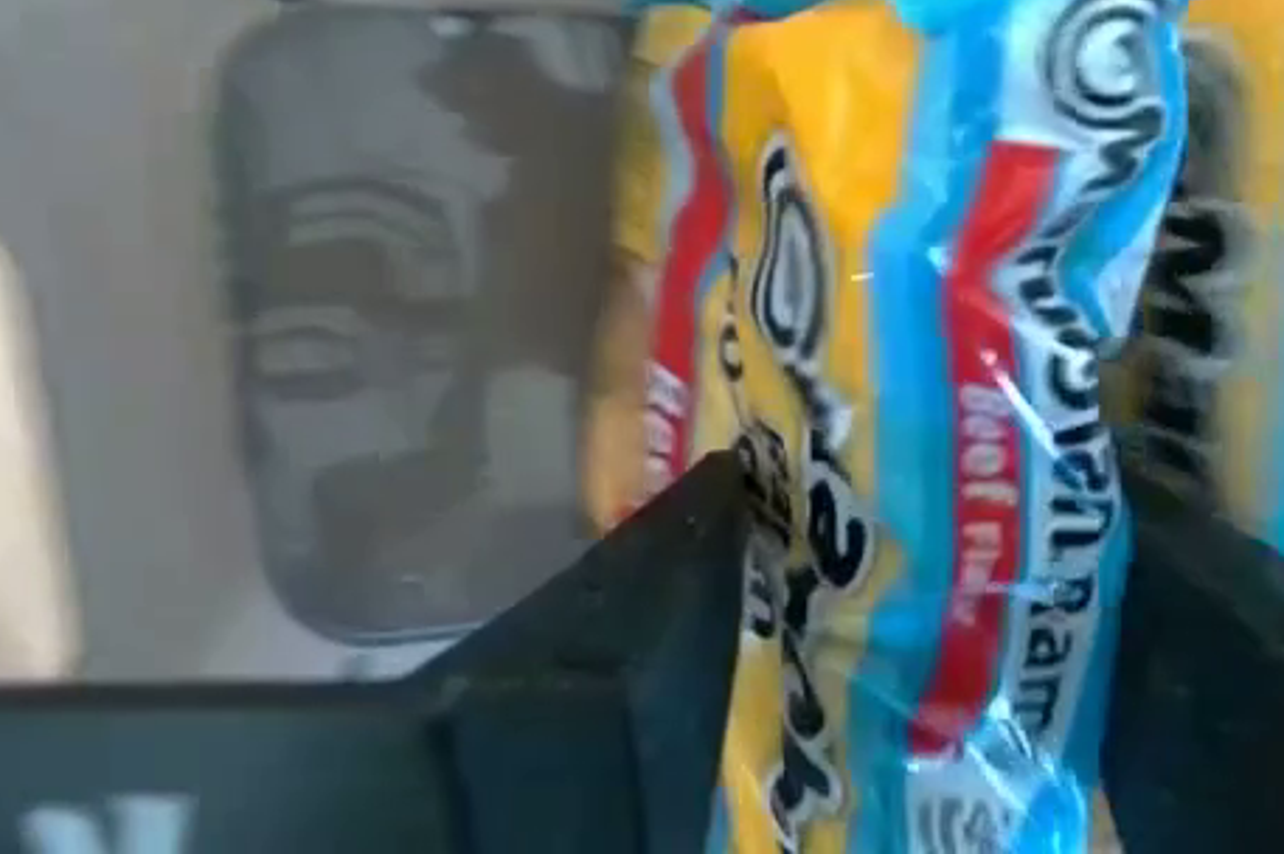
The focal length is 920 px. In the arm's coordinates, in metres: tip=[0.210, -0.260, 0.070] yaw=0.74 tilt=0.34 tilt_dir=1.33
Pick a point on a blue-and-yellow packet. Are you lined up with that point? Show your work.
Blue-and-yellow packet: pixel (967, 377)
Going straight down, the gripper lands at: (864, 503)
Offset right in the image ≈ -0.005 m, ignoring height (the point only appears right of the landing spot because of the viewpoint)
Offset up in the image ≈ 0.022 m
Image right, in the arm's axes = (cos(yaw), sin(yaw)) = (cos(0.74), sin(0.74)) = (0.738, 0.674)
Image up, in the arm's axes = (-sin(yaw), cos(yaw)) = (-0.674, 0.738)
Move = offset right × image right + offset up × image up = -0.005 × (0.738, 0.674) + 0.022 × (-0.674, 0.738) = (-0.019, 0.013) m
Target = tip + move = (0.210, -0.260) + (-0.019, 0.013) = (0.191, -0.247) m
Length of the move = √((-0.019)² + 0.013²) = 0.023 m
Lined up (within 0.02 m)? 0.023 ≥ 0.02, so no
